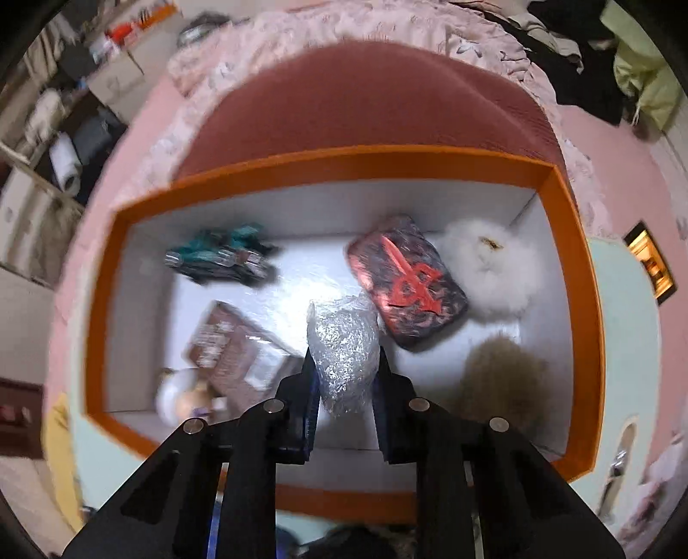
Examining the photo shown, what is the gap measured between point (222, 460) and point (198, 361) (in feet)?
0.313

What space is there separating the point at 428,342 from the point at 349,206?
0.085 meters

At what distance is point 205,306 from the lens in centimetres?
16.5

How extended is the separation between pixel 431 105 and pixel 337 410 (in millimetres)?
182

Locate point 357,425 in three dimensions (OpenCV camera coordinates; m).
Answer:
(0.008, 0.077, 0.135)

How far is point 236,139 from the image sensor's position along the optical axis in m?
0.156

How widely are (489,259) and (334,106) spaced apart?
0.436ft

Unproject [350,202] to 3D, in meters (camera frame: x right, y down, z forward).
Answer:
(0.004, -0.045, 0.134)

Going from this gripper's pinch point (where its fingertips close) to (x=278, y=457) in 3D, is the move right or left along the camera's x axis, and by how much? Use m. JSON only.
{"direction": "left", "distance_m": 0.019}

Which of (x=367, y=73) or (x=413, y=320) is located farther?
(x=367, y=73)

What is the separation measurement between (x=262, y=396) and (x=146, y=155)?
73.8cm

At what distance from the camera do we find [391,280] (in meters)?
0.129

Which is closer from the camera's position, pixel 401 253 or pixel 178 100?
pixel 401 253

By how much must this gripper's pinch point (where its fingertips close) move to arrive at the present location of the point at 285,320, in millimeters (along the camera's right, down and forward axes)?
(-35, -18, 26)

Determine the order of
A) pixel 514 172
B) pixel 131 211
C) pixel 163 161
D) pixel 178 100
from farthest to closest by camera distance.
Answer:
pixel 178 100
pixel 163 161
pixel 131 211
pixel 514 172

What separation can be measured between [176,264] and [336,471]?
0.159 metres

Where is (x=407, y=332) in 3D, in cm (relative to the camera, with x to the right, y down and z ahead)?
(3.1, 2.1, 12.3)

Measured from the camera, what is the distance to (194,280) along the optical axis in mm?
169

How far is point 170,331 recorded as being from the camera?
0.165m

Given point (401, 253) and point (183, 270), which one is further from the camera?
point (183, 270)

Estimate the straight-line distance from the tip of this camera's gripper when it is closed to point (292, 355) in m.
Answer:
0.031

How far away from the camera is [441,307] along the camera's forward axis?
4.79 inches

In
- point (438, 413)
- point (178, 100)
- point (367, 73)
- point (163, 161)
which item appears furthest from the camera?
point (178, 100)

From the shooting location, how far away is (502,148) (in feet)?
0.439

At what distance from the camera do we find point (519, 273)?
0.116m

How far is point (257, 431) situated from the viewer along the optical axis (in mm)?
63

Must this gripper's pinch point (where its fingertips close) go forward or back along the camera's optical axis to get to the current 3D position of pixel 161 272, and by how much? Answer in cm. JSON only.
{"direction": "forward", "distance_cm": 3.8}
